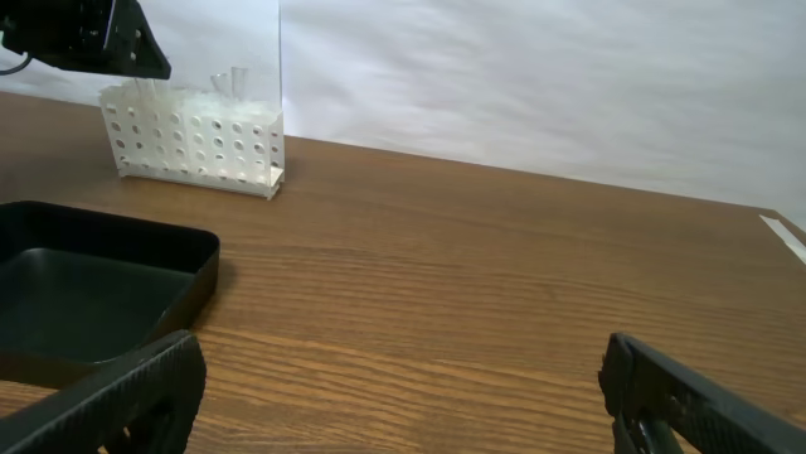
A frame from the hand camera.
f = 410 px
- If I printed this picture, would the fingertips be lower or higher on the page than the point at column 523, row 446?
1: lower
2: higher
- 2: higher
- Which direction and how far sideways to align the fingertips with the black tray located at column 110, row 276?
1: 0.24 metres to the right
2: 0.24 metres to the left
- 2: 0.24 metres to the left
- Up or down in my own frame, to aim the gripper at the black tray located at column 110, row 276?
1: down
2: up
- 1: down
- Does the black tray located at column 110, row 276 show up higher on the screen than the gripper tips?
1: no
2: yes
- 2: yes
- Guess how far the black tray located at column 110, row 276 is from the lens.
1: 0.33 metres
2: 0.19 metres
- 1: 0.33 metres
